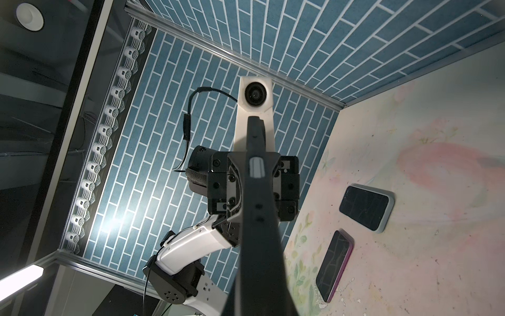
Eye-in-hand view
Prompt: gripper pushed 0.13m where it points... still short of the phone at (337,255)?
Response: Yes.

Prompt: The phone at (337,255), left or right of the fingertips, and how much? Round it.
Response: 0.20m to the right.

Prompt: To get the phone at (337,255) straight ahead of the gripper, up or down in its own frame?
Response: Down.

